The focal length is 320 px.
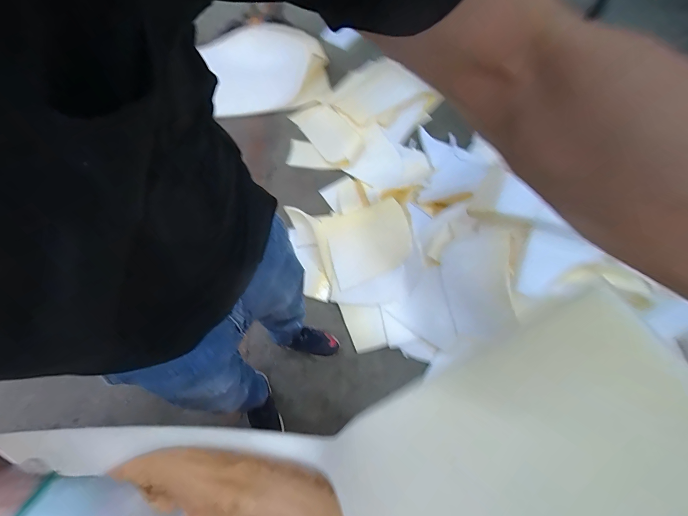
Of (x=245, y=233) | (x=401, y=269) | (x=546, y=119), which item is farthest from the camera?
(x=401, y=269)

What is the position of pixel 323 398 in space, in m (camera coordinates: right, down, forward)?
(-0.074, 0.519, 1.198)

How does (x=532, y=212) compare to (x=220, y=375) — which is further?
(x=532, y=212)

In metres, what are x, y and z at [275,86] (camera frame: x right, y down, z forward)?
(-0.427, -1.077, 2.032)

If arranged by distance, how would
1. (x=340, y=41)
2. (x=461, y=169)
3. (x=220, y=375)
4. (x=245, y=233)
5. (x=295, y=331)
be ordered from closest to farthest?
(x=245, y=233) → (x=220, y=375) → (x=295, y=331) → (x=461, y=169) → (x=340, y=41)

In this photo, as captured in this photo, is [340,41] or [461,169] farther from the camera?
[340,41]

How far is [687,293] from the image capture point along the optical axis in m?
0.152

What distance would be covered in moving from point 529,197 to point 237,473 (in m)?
1.111

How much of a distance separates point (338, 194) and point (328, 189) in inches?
2.72

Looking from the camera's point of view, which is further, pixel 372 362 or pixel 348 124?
pixel 348 124

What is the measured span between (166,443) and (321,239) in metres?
1.012

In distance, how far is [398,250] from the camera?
1332mm

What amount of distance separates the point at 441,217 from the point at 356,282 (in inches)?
17.00

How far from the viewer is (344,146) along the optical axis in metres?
1.693

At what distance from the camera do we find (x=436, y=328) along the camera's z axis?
118.6 centimetres

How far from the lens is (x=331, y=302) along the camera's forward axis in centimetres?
135.9

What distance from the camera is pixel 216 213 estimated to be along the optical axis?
0.370 metres

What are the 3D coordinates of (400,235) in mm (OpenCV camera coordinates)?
(234, -93, 1331)

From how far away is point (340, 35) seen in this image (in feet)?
6.670

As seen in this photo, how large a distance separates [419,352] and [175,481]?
0.937 metres

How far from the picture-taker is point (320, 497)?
0.393m

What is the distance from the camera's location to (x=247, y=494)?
1.397 feet

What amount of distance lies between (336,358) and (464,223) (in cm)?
69.9
